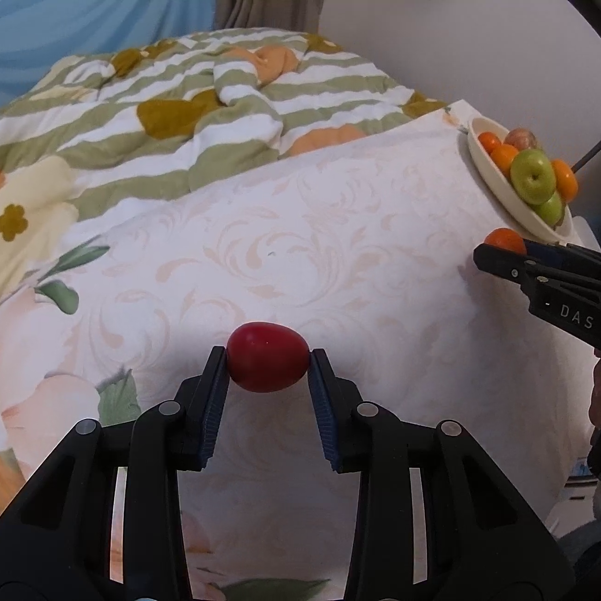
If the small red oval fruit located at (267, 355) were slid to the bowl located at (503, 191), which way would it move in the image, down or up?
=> up
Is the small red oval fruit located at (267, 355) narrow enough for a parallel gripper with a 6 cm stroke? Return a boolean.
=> true
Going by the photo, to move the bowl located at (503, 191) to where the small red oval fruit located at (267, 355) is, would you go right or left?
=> left
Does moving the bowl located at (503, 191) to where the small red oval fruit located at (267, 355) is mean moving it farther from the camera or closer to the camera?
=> closer
